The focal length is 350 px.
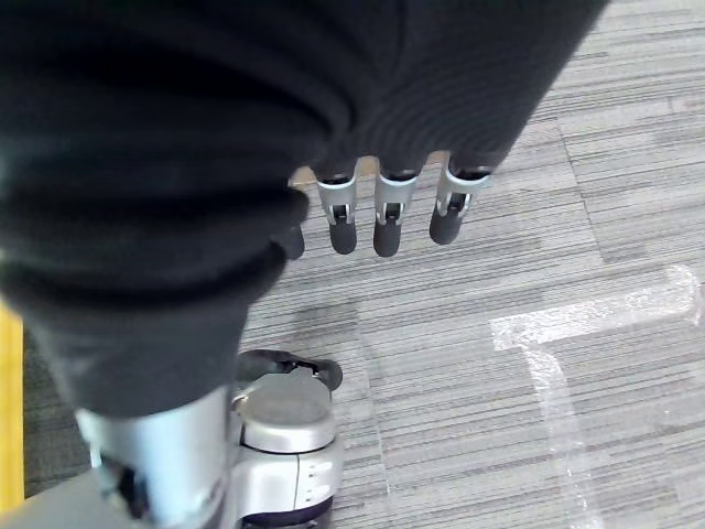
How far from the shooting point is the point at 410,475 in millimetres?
614

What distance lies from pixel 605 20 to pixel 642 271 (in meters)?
0.630

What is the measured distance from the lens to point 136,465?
0.098 m

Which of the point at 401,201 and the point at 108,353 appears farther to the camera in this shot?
the point at 401,201

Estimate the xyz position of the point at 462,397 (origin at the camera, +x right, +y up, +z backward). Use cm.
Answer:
(23.3, -21.4, -64.4)

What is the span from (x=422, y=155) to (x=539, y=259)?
0.712 meters

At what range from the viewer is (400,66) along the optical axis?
0.068m

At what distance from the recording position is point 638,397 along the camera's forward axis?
64.5cm

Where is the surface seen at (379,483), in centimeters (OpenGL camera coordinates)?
(7.6, -35.2, -61.0)

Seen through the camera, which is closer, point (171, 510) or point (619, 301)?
point (171, 510)

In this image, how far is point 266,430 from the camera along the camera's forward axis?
26.4 cm

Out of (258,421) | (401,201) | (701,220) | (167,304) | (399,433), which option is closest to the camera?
(167,304)

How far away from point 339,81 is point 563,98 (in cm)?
95.8

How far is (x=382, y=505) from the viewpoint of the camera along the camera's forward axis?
0.602m

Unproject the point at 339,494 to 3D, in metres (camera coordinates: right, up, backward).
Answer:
(0.007, -0.368, -0.604)

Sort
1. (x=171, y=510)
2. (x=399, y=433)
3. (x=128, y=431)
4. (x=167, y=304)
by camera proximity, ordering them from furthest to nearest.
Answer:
1. (x=399, y=433)
2. (x=171, y=510)
3. (x=128, y=431)
4. (x=167, y=304)

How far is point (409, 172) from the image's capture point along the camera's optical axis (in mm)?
125

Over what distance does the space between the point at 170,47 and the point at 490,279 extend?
72.7 cm

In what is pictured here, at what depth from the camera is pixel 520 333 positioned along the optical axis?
0.672 meters

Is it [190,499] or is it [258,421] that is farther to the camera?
[258,421]

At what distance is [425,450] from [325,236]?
439 mm

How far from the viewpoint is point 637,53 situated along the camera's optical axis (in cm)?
81.3
